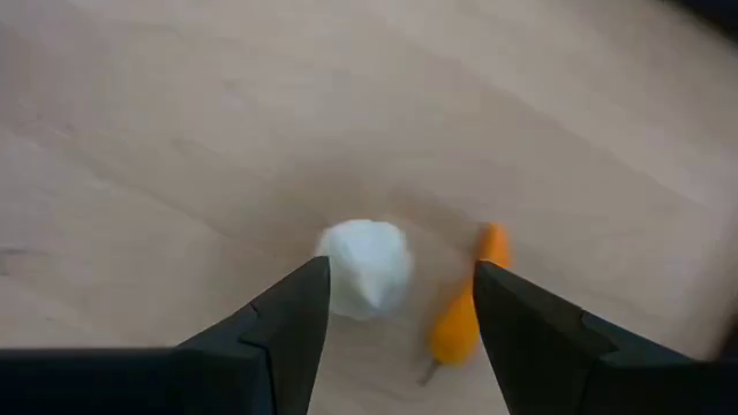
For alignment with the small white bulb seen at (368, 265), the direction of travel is left.
